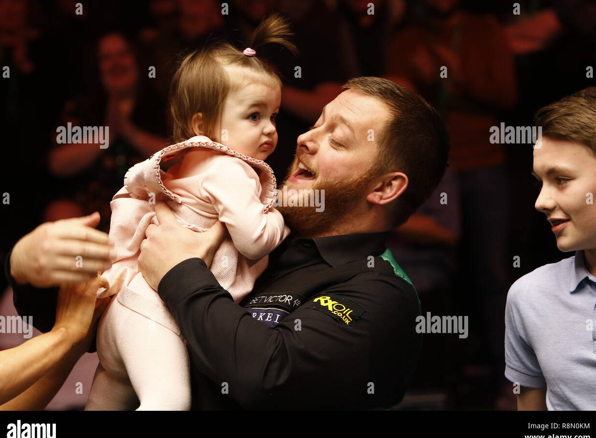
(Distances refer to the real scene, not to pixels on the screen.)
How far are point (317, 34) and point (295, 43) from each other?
191 millimetres

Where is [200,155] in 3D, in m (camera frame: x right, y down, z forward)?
(-0.29, -0.19, 2.12)

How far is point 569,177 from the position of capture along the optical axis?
1894mm

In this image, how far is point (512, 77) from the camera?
332 cm

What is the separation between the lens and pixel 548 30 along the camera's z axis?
339cm

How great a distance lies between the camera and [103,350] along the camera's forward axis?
206 cm

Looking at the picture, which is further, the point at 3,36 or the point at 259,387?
the point at 3,36

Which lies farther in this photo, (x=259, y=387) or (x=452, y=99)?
(x=452, y=99)

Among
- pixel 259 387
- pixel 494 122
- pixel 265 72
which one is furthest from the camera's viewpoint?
pixel 494 122

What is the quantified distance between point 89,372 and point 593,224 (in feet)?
7.00

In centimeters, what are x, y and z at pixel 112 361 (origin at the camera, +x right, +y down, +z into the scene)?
(-53, 41, 204)

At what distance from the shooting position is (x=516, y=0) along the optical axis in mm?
3509

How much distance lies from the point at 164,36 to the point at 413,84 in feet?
4.00

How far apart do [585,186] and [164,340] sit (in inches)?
47.1

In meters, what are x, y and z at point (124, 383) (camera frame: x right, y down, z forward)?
(-0.51, 0.48, 2.08)

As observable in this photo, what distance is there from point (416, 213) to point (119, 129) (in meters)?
1.46

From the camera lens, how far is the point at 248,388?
1.80 meters

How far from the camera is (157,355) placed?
75.2 inches

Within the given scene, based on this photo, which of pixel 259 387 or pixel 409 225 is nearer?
pixel 259 387

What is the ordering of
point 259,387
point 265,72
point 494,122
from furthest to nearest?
point 494,122 > point 265,72 > point 259,387

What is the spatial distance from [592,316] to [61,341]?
146cm

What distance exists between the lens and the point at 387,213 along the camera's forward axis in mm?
2307

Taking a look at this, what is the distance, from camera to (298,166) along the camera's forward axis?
2307 mm
